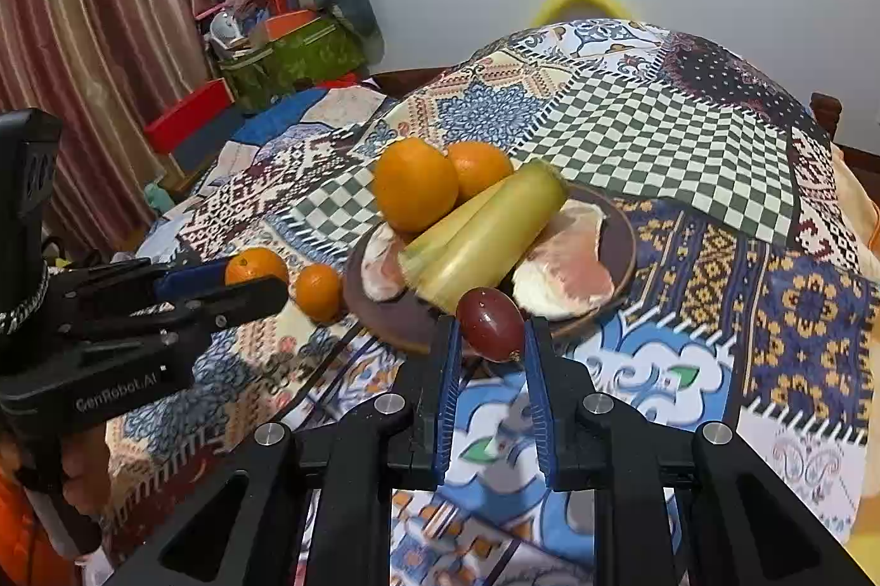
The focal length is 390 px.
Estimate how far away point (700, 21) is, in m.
1.023
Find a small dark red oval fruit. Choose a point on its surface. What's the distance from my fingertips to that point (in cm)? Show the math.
Where the fingertips would meet: at (490, 343), depth: about 12.9 cm
Small dark red oval fruit: at (490, 319), depth: about 12.0 cm
Forward = object depth - fingertip depth = 12.0 - 12.9 = -0.9 cm
Right of the fingertips: about 0.0 cm
Down from the fingertips: about -1.1 cm
Total distance = sqrt(forward^2 + right^2 + down^2) = sqrt((-0.9)^2 + 0.0^2 + (-1.1)^2) = 1.4 cm
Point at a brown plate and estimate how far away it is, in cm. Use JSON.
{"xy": [405, 322], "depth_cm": 22.1}
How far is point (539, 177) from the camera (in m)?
0.228
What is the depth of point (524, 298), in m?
0.203
